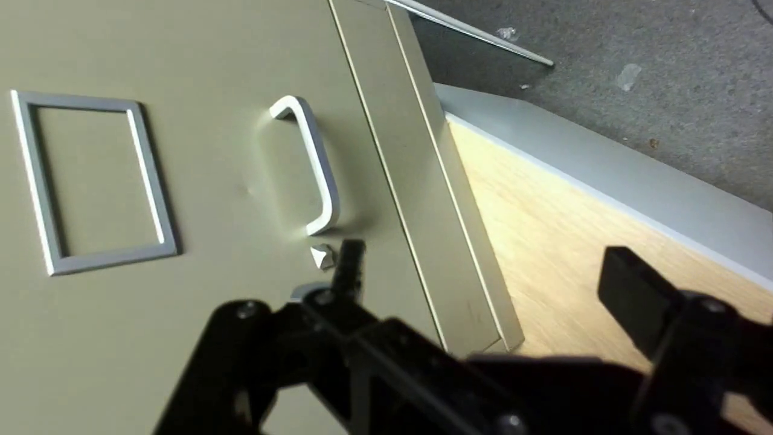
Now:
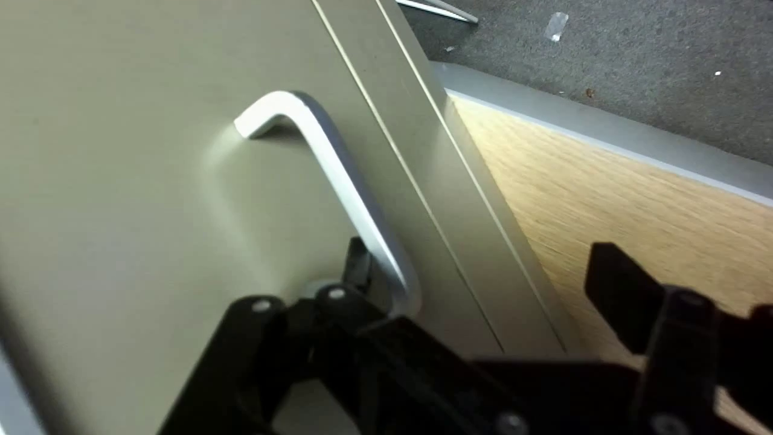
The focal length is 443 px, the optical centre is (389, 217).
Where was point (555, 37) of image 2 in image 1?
[626, 87]
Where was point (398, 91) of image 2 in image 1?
[397, 114]
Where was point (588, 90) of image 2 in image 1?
[652, 141]
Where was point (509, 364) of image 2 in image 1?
on the gripper
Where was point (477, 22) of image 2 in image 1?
[552, 65]
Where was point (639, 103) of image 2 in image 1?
[702, 159]
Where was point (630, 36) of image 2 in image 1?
[700, 93]
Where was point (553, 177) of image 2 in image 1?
[510, 191]
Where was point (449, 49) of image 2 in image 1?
[524, 87]
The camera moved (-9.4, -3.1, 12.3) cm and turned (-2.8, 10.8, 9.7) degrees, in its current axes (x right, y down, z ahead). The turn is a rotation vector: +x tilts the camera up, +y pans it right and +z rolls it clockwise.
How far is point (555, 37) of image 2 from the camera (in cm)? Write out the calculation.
In image 1: (626, 87)
Lens distortion: small
With the camera's turn undone = (626, 87) rotated by (2.8, -10.8, -9.7) degrees = (506, 44)
Parallax in x = 506 - 555 = -49 px
Pixels from centre = 506 - 389 = 117 px
Depth = (focal length * move right - pixels from centre * move ahead) / parallax = (443 * (-9.4) - 117 * 12.3) / (-49) = (-4164.2 - 1439.1) / (-49) = -5603.3 / (-49) = 114.4 cm
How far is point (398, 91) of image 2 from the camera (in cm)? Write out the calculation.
In image 1: (397, 114)
Lens distortion: small
With the camera's turn undone = (397, 114) rotated by (2.8, -10.8, -9.7) degrees = (293, 96)
Parallax in x = 293 - 398 = -105 px
Pixels from centre = 293 - 389 = -96 px
Depth = (focal length * move right - pixels from centre * move ahead) / parallax = (443 * (-9.4) - (-96) * 12.3) / (-105) = (-4164.2 - (-1180.8)) / (-105) = -2983.4 / (-105) = 28.4 cm
